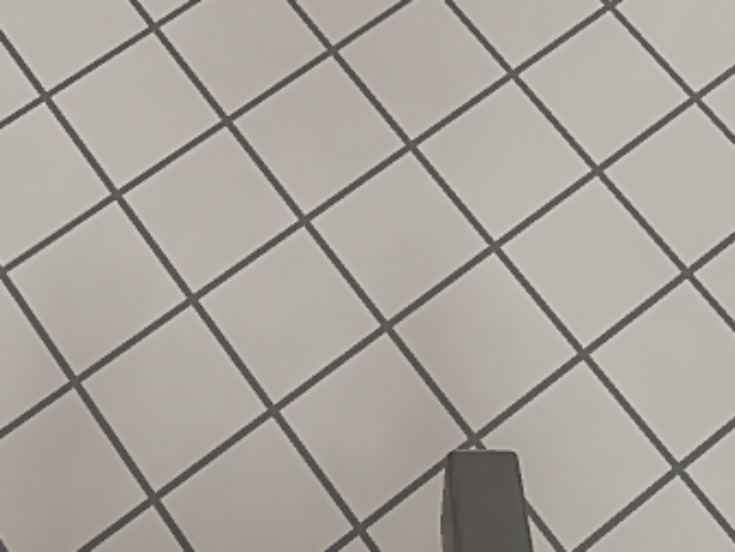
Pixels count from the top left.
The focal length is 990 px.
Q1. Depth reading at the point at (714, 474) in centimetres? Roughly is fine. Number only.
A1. 19

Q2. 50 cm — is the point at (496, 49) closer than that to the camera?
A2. Yes.

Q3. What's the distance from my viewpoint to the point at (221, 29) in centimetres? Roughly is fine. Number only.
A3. 22

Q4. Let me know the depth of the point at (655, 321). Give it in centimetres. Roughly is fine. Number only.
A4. 20

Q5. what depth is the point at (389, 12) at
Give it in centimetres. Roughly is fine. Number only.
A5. 22

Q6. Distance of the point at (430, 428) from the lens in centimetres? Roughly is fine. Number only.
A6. 20

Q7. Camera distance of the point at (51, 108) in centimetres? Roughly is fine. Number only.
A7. 21

